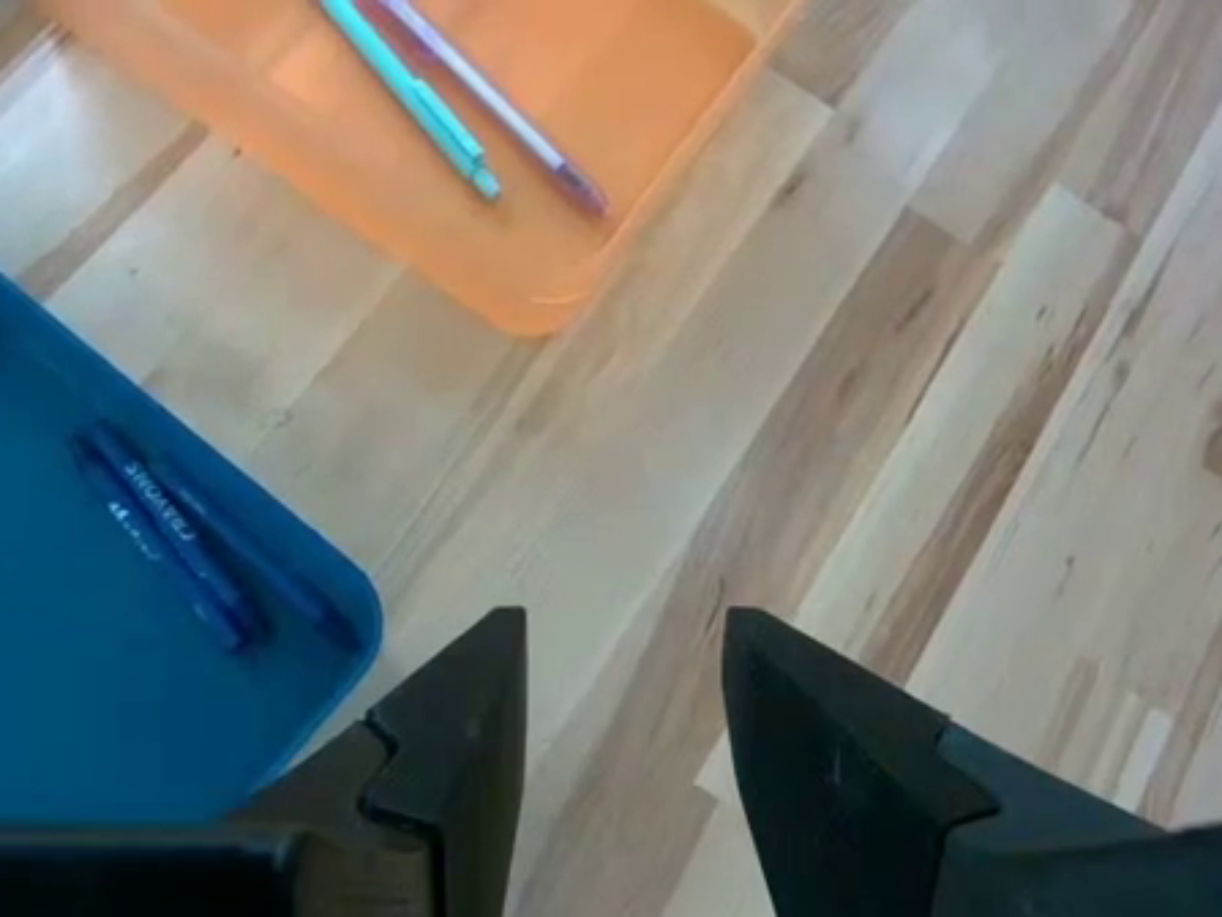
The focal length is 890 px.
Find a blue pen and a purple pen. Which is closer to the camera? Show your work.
Blue pen: pixel (107, 487), depth ≈ 27.8 cm
Purple pen: pixel (435, 45), depth ≈ 32.8 cm
Compare the depths: 27.8 < 32.8
Answer: blue pen
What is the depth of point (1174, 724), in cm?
30.4
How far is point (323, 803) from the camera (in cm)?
6.1
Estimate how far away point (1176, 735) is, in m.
0.303
